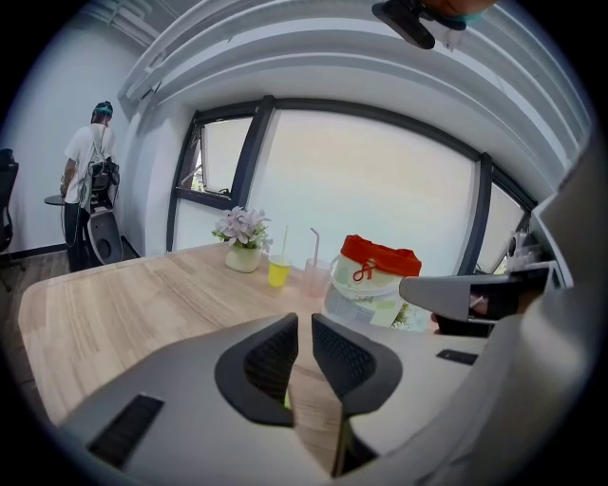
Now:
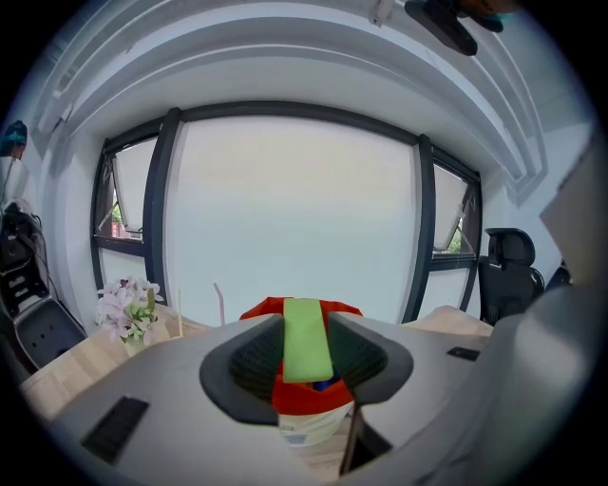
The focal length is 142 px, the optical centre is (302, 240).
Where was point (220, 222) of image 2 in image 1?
[301, 196]
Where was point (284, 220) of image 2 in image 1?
[353, 204]
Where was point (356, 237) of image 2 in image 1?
[410, 233]
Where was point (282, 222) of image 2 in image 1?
[351, 205]
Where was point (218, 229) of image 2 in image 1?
[297, 200]
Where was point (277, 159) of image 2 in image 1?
[356, 154]
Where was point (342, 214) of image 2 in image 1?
[402, 209]
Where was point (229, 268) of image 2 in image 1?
[299, 233]
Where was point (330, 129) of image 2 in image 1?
[402, 135]
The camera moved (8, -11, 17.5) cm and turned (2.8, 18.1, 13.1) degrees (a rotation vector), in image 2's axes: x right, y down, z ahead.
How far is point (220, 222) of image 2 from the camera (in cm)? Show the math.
In image 1: (301, 196)
Lens distortion: too large to triangulate
Estimated depth ≈ 69.2 cm
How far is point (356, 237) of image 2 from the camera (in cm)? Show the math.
In image 1: (410, 233)
Lens distortion: too large to triangulate
Estimated depth ≈ 77.0 cm
